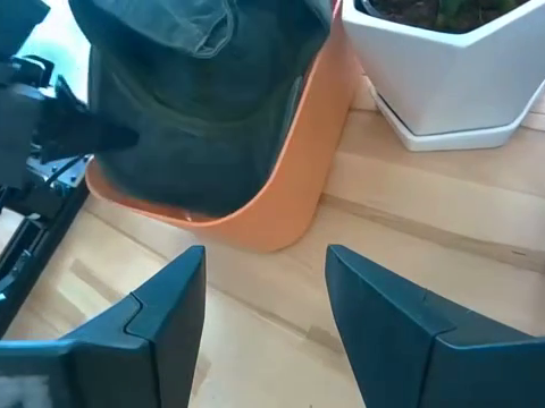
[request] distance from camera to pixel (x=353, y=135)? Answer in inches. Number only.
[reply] 14.1
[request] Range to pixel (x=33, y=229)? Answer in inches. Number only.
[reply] 18.5
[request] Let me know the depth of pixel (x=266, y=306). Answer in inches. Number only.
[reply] 12.7
